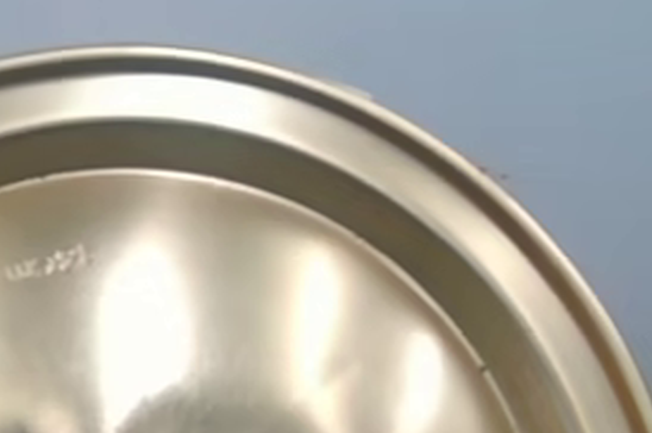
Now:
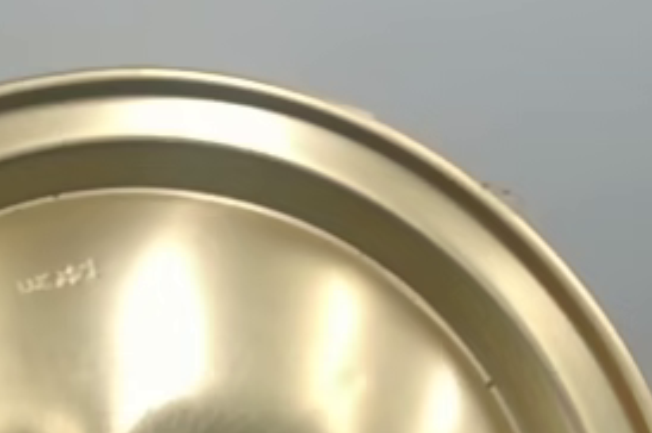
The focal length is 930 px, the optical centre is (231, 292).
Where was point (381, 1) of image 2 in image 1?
out of view
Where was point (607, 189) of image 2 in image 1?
[637, 18]
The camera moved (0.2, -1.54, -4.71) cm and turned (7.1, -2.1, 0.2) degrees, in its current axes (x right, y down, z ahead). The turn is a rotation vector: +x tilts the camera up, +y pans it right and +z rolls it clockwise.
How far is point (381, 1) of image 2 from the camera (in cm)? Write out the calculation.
Same point in image 1: out of view, so can't triangulate
Depth by eye ~ 36.2 cm
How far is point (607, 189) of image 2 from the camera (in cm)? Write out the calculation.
Same point in image 1: (637, 18)
Lens distortion: small
With the camera's turn undone = (637, 18) rotated by (-7.1, 2.1, -0.2) degrees = (665, 135)
Shift in x = 665 - 607 = 58 px
Pixels from centre = 665 - 231 = 434 px
Depth = (focal length * move right - pixels from centre * move ahead) / shift = (930 * 0.2 - 434 * (-4.71)) / 58 = (186 - (-2044.14)) / 58 = 2230.14 / 58 = 38.5 cm
